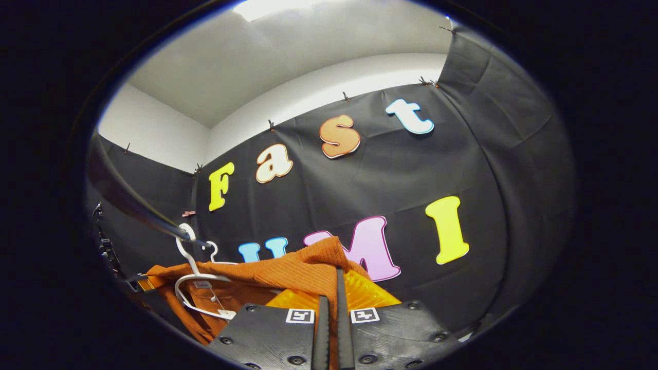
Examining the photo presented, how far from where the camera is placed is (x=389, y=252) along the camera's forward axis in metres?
0.530

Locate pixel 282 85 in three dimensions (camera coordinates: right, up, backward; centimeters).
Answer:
(-64.7, 160.7, -173.8)

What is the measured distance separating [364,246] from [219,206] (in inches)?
34.40

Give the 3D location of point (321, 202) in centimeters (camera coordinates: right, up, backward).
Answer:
(-3.9, -5.9, -68.0)

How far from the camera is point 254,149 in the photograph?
917mm

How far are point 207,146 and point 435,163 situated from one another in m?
2.534

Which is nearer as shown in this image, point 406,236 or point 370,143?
point 406,236

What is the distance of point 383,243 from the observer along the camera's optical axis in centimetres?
54.2

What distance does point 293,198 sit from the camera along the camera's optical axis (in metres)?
0.726

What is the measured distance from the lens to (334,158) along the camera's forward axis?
0.738 m

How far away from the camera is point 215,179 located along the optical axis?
93.5 centimetres

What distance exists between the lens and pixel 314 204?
68.5 centimetres

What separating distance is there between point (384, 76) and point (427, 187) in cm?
164.7

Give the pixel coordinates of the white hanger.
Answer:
[195, 275]

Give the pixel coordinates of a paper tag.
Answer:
(224, 313)

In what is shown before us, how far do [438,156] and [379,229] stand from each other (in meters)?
0.442

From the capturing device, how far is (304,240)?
2.121ft

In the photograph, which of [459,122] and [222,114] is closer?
[459,122]

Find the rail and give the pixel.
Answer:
(134, 210)
